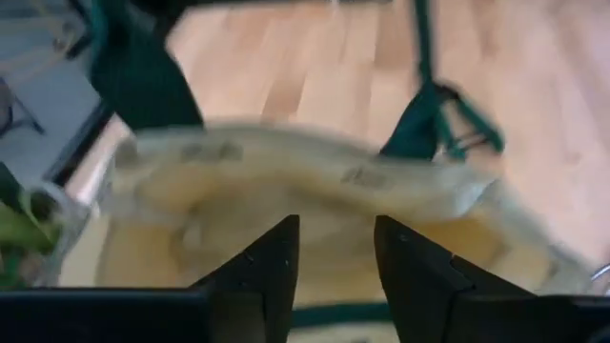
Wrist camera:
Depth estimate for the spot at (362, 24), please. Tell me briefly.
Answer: Estimated at 50.0 centimetres.
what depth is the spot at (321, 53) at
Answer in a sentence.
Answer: I'd estimate 47.3 centimetres.
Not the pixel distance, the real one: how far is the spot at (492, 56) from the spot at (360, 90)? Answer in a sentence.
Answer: They're about 18.2 centimetres apart.
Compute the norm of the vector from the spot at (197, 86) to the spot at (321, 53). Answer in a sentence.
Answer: They're about 19.8 centimetres apart.
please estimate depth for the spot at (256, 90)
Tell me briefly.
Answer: Depth: 44.6 centimetres.
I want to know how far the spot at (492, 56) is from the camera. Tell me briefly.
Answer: Looks like 40.9 centimetres.
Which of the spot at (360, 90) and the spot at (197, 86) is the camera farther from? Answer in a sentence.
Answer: I'd go with the spot at (197, 86).
